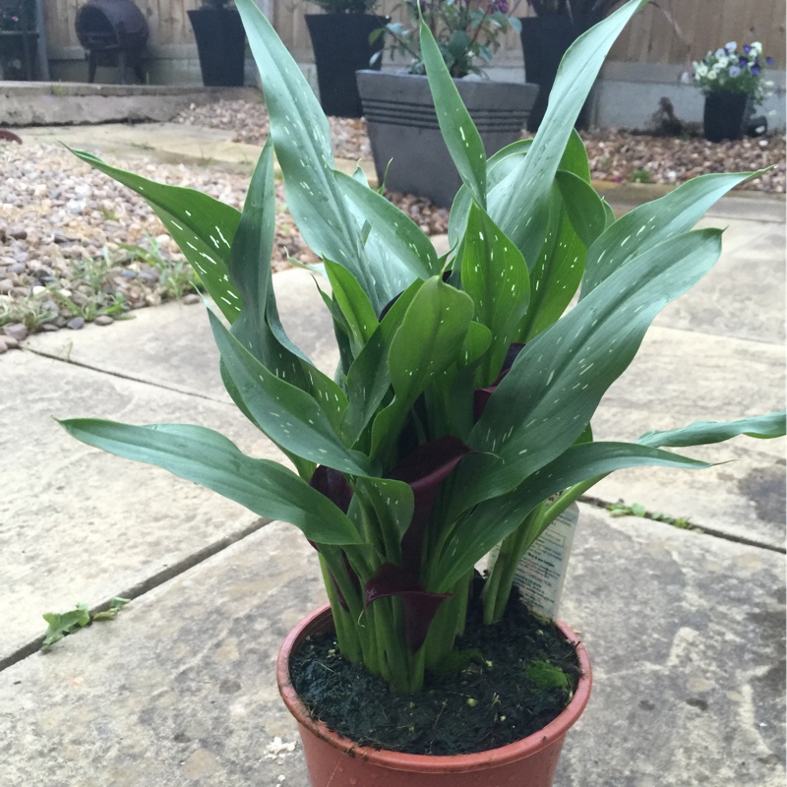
how long the pot rim @ [430, 760] in real life
I need it in cm. Leave out the unit.

16.8

Give me the range from the camera to the plant leaf @ [221, 471]. I need it in cm. Leave out the unit.

72.3

Camera distance of the pot rim @ [430, 760]? I need it in cm. Leave out the unit.

74.6

